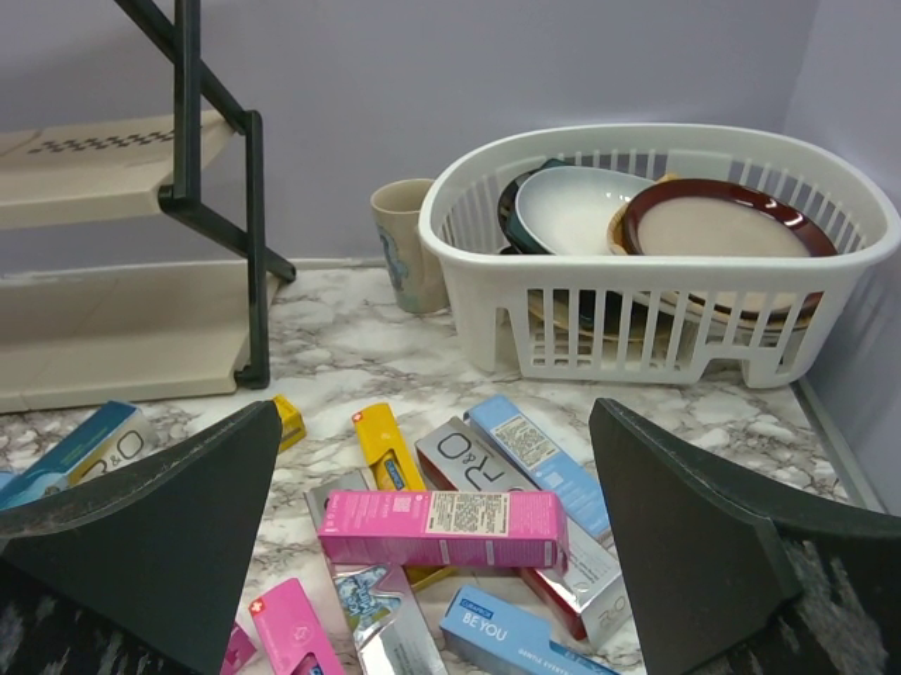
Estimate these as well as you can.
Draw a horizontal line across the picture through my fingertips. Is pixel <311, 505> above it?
no
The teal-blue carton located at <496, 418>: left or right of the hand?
right
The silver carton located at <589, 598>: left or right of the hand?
right
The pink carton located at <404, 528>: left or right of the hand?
left
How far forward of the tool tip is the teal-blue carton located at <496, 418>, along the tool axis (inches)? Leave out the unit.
7.1
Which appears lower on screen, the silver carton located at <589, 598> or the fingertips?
the silver carton located at <589, 598>
